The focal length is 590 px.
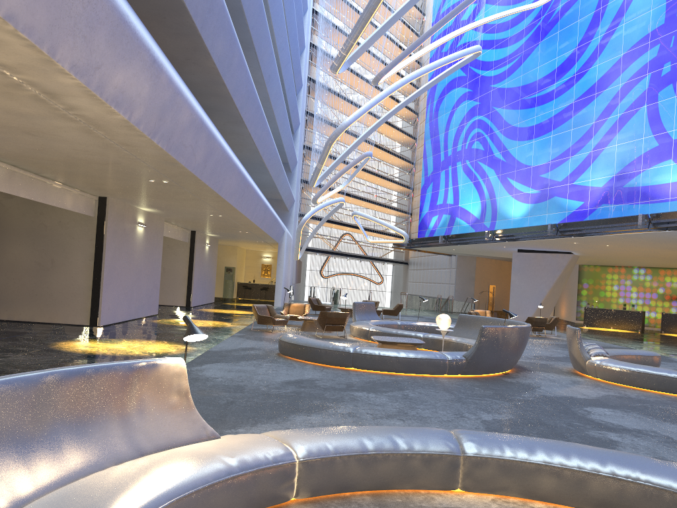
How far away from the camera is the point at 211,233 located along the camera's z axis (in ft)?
91.4

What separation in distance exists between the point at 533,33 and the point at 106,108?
2889 cm

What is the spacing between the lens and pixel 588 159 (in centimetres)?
2601

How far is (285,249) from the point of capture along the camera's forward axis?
32.7 meters

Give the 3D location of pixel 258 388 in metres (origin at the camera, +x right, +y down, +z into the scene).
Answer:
(-1.16, 1.66, 8.48)

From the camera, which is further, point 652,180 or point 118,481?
point 652,180

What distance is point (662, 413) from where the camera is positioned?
342 inches

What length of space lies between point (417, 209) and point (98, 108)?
52.9 m

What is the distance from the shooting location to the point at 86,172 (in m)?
11.7

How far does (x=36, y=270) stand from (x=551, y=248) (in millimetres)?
25227

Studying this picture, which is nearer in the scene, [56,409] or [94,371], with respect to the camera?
[56,409]

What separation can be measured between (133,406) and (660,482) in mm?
3719

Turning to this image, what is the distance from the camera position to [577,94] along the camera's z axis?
2698 cm

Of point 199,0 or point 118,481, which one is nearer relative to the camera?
point 118,481

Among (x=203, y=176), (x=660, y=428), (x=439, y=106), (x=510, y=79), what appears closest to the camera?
(x=660, y=428)

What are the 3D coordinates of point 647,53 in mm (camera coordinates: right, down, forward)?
(12283, -8770, 23287)

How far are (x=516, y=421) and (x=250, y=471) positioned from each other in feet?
15.2

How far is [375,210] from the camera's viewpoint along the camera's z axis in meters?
58.0

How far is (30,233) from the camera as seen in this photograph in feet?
50.7

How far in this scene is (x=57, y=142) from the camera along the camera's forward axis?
29.3ft

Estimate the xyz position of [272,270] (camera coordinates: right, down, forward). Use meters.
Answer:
(-4.85, -0.23, 43.20)

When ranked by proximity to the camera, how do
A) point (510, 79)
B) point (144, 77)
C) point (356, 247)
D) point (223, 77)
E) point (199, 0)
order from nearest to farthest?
1. point (144, 77)
2. point (199, 0)
3. point (223, 77)
4. point (510, 79)
5. point (356, 247)

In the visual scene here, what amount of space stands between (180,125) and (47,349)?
511cm
